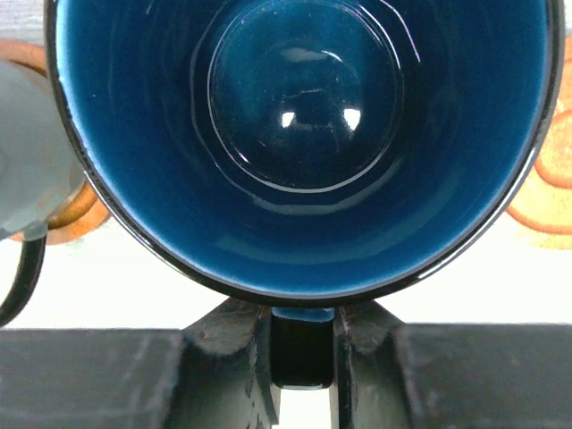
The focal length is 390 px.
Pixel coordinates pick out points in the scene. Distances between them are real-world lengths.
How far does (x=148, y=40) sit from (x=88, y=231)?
158 millimetres

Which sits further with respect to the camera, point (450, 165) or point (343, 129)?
point (343, 129)

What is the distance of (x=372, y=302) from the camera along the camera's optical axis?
0.096 meters

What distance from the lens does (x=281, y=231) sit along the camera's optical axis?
0.374 ft

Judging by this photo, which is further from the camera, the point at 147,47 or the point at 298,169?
the point at 298,169

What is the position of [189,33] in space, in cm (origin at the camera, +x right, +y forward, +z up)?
(-2.9, 11.9, 5.5)

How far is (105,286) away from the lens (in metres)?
0.250

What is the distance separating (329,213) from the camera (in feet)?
0.414

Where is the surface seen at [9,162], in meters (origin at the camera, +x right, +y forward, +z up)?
(-0.109, 0.160, 0.021)

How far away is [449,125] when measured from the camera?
10.3cm

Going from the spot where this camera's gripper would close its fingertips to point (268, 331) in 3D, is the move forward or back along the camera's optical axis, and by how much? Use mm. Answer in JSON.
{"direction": "back", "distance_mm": 57}

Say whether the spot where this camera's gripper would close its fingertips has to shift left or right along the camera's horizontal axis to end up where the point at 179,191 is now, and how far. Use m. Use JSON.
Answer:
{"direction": "left", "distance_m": 0.035}

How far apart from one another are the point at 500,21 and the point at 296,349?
9.0 cm

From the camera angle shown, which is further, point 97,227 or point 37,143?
point 97,227

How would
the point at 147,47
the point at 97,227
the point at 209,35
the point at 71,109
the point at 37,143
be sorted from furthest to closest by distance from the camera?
the point at 97,227 > the point at 37,143 > the point at 209,35 > the point at 147,47 > the point at 71,109

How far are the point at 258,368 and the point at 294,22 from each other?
11.7 centimetres

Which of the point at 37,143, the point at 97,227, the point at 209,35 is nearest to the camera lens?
the point at 209,35

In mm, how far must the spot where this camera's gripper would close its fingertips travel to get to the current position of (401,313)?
113

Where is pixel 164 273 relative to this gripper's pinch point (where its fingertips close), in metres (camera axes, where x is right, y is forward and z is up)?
(-0.082, 0.094, -0.017)

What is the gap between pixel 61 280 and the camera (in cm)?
25.2

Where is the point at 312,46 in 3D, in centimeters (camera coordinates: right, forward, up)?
(1.0, 14.0, 6.1)

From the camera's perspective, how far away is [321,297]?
0.276ft

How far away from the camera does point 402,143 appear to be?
5.02 inches

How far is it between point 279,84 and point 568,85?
0.147 metres

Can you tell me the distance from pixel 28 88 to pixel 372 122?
156mm

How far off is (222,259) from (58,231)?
0.596ft

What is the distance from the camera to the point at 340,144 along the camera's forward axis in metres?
0.145
